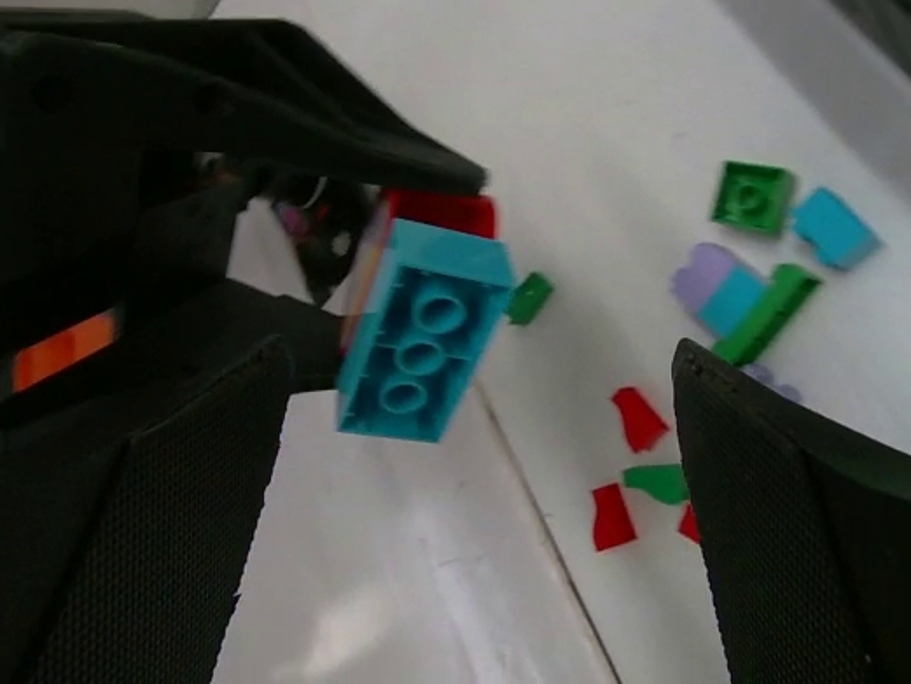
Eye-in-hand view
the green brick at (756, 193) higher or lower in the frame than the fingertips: higher
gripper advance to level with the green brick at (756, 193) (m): 0.166
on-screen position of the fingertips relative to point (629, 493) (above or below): above
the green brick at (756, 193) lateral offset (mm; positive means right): +128
